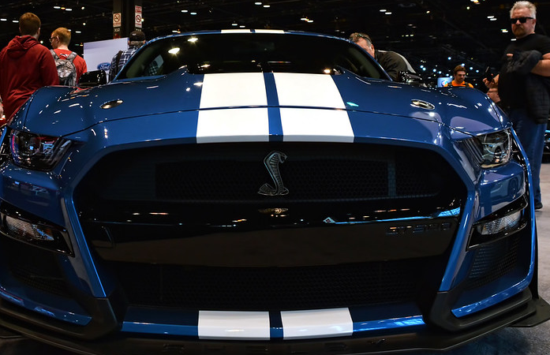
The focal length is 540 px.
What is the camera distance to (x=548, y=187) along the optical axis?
5611 millimetres

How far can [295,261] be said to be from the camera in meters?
1.25

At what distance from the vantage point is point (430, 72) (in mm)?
29399

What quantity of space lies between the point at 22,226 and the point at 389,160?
0.93 meters

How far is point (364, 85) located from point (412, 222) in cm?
58

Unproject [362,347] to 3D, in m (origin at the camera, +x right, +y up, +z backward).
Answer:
(0.20, -0.38, -1.22)

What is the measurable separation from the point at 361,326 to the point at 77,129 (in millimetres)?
833

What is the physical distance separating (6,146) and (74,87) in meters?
0.58

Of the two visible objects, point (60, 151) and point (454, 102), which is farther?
point (454, 102)

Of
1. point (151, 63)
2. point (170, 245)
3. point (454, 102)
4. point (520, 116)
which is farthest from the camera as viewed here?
point (520, 116)

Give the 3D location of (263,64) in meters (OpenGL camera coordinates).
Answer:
(-0.05, 0.47, -2.21)

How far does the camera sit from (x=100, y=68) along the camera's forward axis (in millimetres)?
8657

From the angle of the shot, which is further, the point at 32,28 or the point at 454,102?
the point at 32,28

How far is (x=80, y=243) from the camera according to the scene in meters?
1.23

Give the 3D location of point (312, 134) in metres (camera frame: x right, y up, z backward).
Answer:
(0.09, 0.10, -1.25)

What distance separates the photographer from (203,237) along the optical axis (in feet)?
3.99

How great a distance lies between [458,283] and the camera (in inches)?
51.7

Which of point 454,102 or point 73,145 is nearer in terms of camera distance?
point 73,145

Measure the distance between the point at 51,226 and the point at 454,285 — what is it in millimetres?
976

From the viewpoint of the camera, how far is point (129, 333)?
1234 mm

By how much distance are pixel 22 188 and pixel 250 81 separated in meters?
0.71

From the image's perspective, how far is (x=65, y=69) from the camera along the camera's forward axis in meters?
4.65

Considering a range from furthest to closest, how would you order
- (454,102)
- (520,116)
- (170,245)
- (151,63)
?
(520,116)
(151,63)
(454,102)
(170,245)
